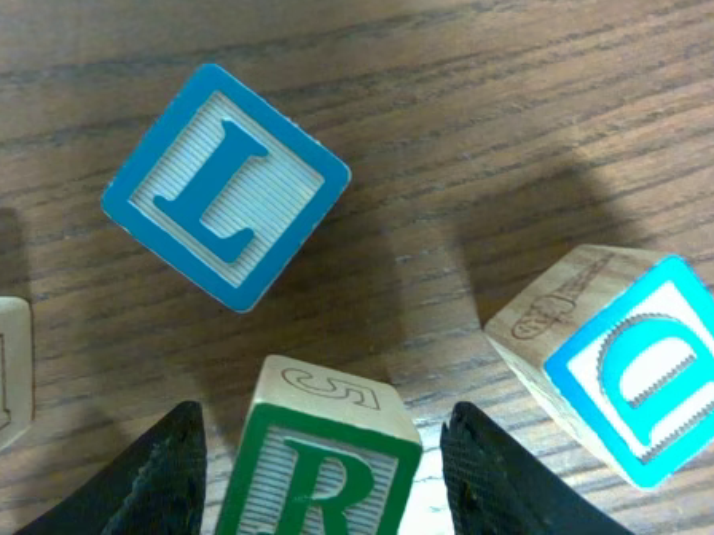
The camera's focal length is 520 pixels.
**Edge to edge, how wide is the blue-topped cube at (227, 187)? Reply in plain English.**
Measured across, the blue-topped cube at (227, 187) comes to 0.030m.

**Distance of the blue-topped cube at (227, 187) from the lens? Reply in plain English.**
Measured from the camera, the blue-topped cube at (227, 187) is 0.083m away.

